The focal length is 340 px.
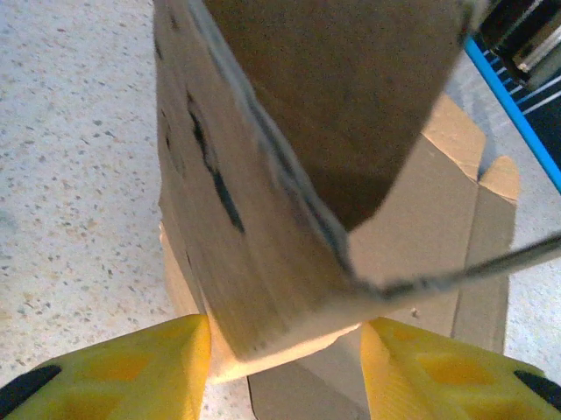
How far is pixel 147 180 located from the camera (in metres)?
0.21

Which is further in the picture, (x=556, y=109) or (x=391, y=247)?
(x=556, y=109)

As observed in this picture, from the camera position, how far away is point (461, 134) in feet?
1.29

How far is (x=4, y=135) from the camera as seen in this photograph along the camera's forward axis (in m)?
0.18

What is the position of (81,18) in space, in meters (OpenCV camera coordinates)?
(-0.134, -0.129, 0.227)

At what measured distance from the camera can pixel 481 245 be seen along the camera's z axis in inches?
13.34

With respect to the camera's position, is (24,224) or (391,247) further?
(391,247)

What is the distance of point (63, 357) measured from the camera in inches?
2.66

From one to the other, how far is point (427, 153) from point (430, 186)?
39mm

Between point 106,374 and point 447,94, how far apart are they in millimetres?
460

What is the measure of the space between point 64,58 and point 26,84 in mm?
30

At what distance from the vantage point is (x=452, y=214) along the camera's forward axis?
0.34 m

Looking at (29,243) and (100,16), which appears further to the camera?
(100,16)

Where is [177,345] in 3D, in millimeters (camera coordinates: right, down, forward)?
(-22, 29, 73)

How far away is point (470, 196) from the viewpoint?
359mm

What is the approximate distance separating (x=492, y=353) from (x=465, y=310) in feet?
0.86

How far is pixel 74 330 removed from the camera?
6.54 inches

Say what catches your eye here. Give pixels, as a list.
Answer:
- paper box (264,220)
